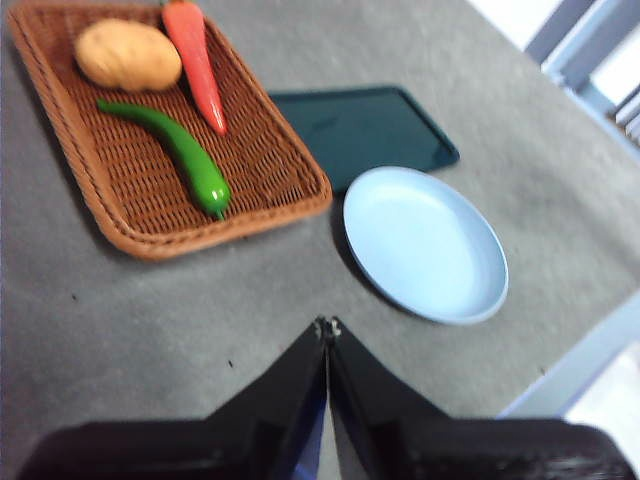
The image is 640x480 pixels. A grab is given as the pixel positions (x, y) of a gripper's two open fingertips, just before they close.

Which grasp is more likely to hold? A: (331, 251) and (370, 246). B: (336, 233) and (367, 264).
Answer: A

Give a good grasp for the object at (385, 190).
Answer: [[358, 286], [387, 278]]

